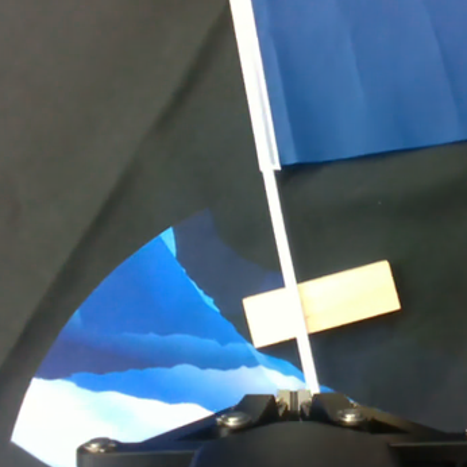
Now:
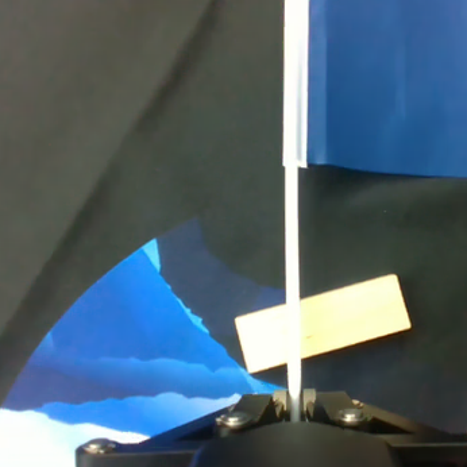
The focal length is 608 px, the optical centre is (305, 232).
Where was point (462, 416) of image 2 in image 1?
[445, 391]
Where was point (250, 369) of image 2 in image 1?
[256, 344]
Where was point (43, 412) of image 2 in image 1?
[72, 381]
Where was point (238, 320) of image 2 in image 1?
[245, 301]
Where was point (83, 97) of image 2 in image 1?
[105, 99]
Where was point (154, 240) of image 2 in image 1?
[170, 229]
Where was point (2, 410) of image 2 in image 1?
[35, 379]
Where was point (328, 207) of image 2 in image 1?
[327, 199]
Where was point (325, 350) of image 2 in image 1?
[323, 328]
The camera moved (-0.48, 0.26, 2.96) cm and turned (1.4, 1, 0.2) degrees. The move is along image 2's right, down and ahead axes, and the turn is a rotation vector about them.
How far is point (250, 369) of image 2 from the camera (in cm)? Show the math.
In image 1: (256, 344)
Lens distortion: small
With the camera's turn undone = (256, 344) rotated by (-1.4, -1, -0.2) degrees = (245, 360)
Parallax in y = 360 - 369 = -9 px, too small to triangulate
Depth: about 26.6 cm
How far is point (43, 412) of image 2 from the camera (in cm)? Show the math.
In image 1: (72, 381)
Lens distortion: small
With the camera's turn undone = (72, 381) rotated by (-1.4, -1, -0.2) degrees = (59, 399)
Parallax in x = 59 - 43 = 16 px
Pixels from centre = 59 - 305 = -246 px
Depth = (focal length * move right - pixels from centre * move ahead) / parallax = (608 * (-0.48) - (-246) * 2.96) / 16 = (-291.84 - (-728.16)) / 16 = 436.32 / 16 = 27.3 cm
